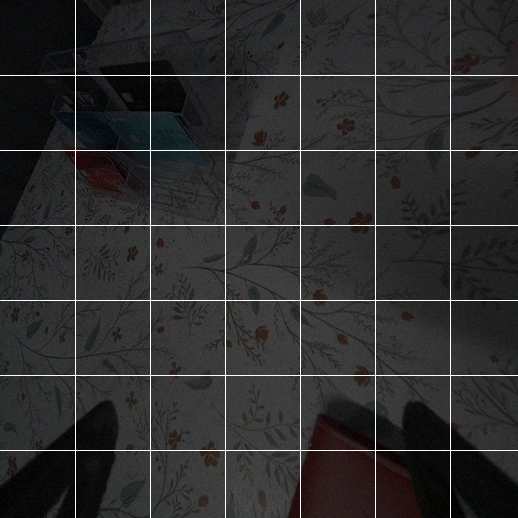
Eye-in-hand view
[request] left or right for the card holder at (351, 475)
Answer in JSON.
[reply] {"value": "right"}
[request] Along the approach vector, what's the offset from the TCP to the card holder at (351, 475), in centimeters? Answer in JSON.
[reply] {"value_cm": 3.4}
